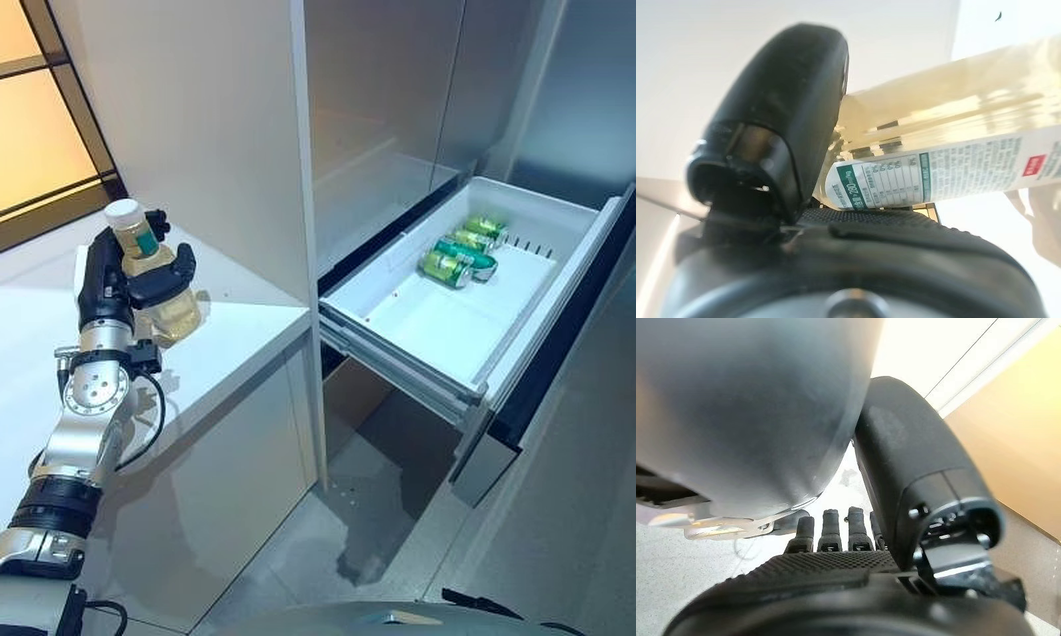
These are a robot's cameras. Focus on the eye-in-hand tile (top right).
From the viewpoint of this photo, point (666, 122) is 0.311 meters away.
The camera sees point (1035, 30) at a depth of 0.115 meters.
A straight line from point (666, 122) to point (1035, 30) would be 0.426 meters long.
